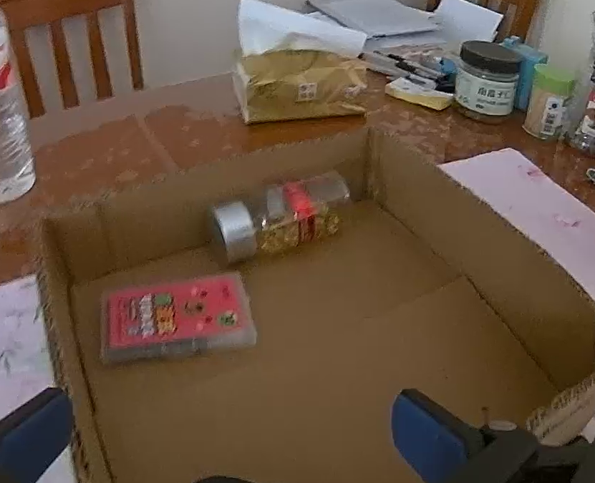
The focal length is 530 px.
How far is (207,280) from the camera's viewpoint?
0.32 meters

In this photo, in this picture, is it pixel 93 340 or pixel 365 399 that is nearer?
pixel 365 399

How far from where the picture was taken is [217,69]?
1.33 m

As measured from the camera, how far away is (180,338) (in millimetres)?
283

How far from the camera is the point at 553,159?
0.52m

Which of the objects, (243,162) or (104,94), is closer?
(243,162)

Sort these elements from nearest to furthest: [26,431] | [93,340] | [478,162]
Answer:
[26,431]
[93,340]
[478,162]

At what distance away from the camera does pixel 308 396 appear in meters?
0.27

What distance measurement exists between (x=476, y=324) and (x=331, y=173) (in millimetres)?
137

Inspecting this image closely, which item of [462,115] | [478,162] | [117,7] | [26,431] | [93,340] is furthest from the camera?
[117,7]

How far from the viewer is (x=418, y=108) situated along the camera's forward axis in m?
0.59

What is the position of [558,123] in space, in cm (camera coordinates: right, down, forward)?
(29.1, -13.2, 53.3)

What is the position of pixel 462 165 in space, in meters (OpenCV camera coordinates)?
(0.157, -0.072, 0.486)

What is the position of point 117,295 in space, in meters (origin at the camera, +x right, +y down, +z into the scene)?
(-0.107, 0.032, 0.306)

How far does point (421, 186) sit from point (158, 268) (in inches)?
7.32

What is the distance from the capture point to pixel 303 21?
481 mm

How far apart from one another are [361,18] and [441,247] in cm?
102.6

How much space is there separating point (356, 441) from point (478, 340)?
0.10 m

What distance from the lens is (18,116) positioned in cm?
40.7

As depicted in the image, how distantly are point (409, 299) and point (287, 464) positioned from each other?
135mm

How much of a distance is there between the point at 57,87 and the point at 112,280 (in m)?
0.93

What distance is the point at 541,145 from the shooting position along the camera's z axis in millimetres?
540
